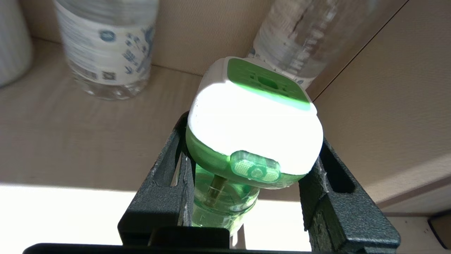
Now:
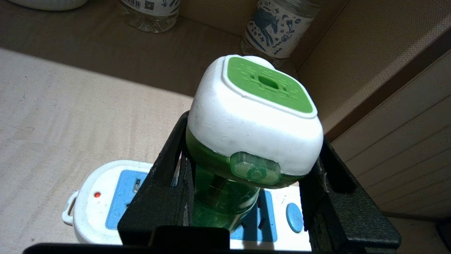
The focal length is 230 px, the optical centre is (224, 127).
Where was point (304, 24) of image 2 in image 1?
[307, 84]
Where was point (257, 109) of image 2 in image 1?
moved
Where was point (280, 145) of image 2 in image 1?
moved
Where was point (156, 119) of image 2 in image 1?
hidden
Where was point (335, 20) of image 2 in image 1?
[340, 72]
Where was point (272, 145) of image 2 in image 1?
moved
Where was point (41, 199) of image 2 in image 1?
out of view
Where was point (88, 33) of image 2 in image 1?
[30, 117]
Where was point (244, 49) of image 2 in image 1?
hidden
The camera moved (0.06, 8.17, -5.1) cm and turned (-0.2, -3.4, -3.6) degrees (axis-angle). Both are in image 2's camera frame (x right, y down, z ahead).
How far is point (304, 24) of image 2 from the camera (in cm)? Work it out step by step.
Match in image 1: (307, 84)
Lens distortion: small
Corrected for the turn = (307, 84) rotated by (0.2, 3.4, 3.6) degrees = (325, 88)
Parallax in y = 88 − 24 = 64 px
Pixels from centre = 88 − 127 = -39 px
Depth = (focal length × move down − pixels from centre × move ahead) ÷ parallax = (230 × 8.17 − (-39) × (-5.1)) ÷ 64 = (1879.1 − 198.9) ÷ 64 = 1680.2 ÷ 64 = 26.3 cm
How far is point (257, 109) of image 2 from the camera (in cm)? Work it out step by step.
Match in image 1: it moved, so can't triangulate
Depth by eye ≈ 7.0 cm
